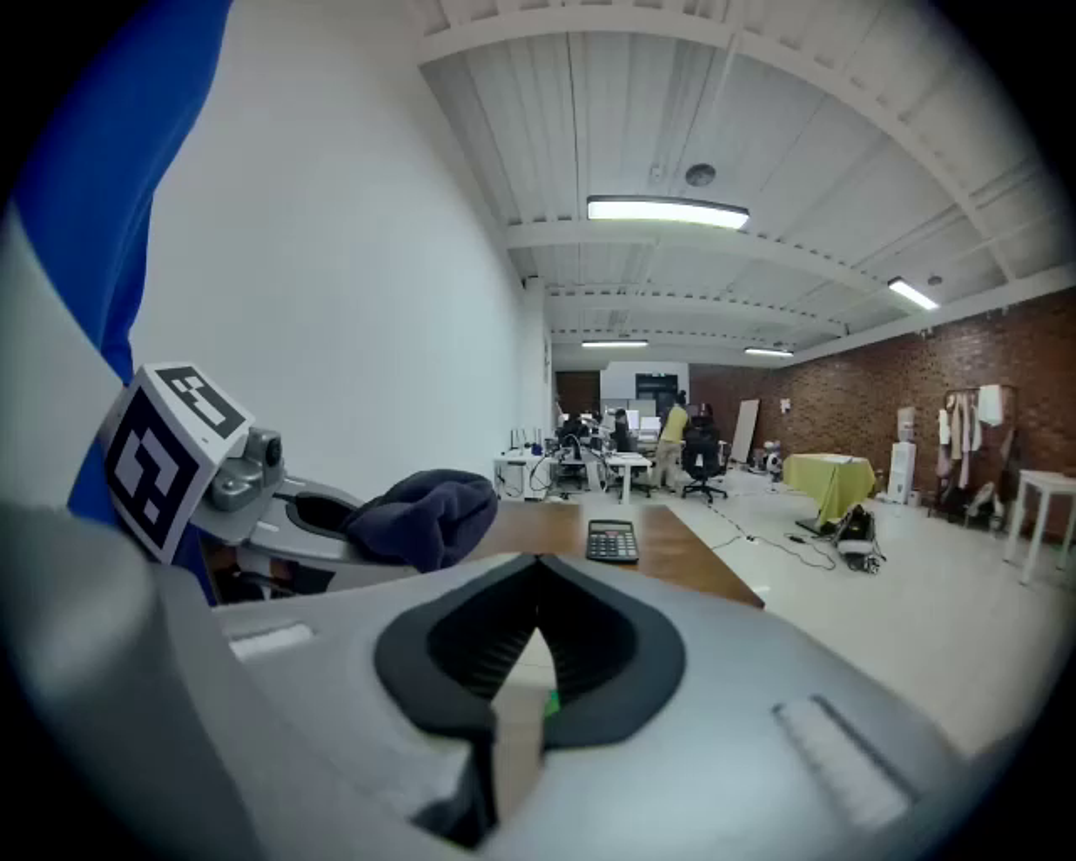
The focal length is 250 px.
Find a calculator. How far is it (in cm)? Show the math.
Position in the image: (614, 540)
Edge pixels: (585, 542), (636, 542)
Size in the image = 636 - 585 = 51 px
Physical size: about 12.5 cm
Depth = focal length * physical size / size in the image = 250 * 12.5 / 51 = 61.3 cm
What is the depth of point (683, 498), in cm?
319.8
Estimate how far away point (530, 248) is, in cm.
240.1
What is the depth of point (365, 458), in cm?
77.5
